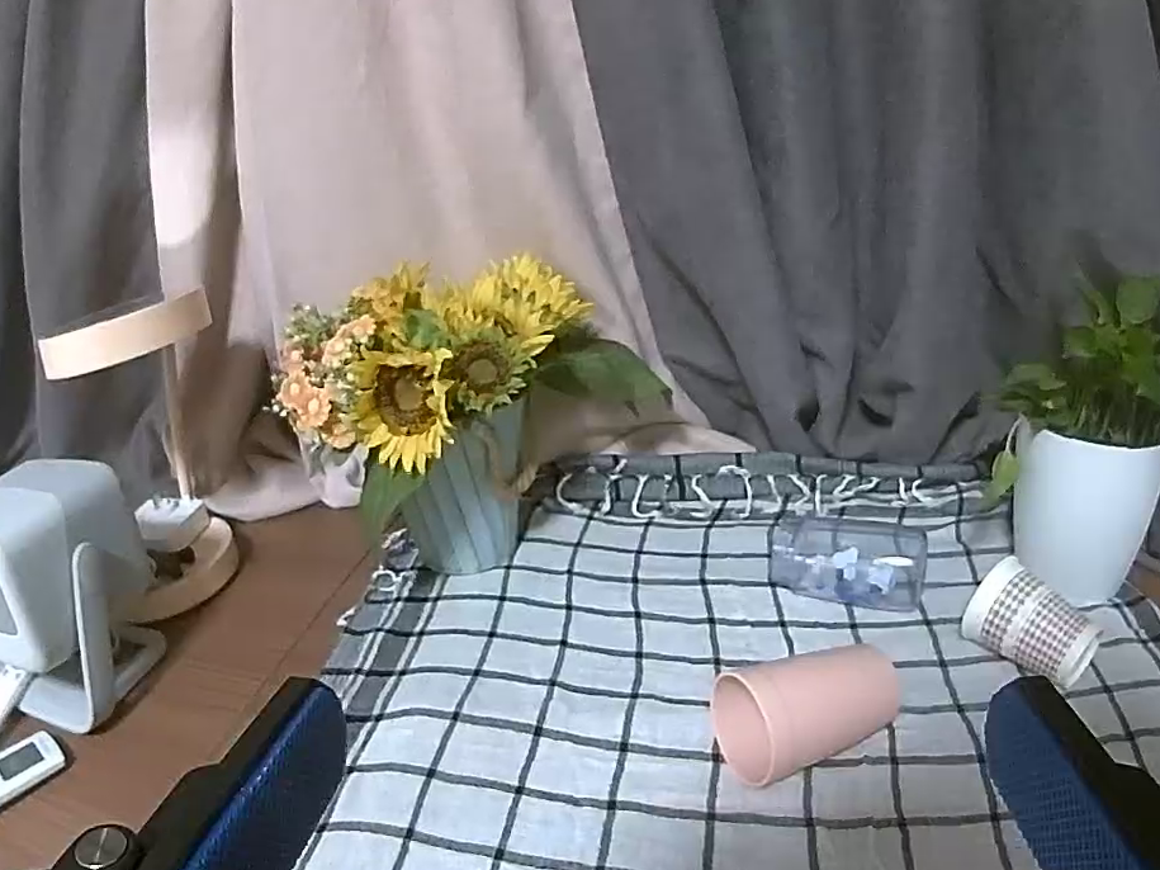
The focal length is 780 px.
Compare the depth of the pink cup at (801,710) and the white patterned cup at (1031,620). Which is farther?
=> In this photo, of the pink cup at (801,710) and the white patterned cup at (1031,620), the more distant one is the white patterned cup.
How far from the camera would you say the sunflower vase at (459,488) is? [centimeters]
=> The sunflower vase at (459,488) lies at roughly 64.1cm from the camera.
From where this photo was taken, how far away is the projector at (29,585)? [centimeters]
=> The z-distance from the camera to the projector at (29,585) is 40.5cm.
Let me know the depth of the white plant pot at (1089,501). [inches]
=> The distance between the lens and the white plant pot at (1089,501) is 21.4in.
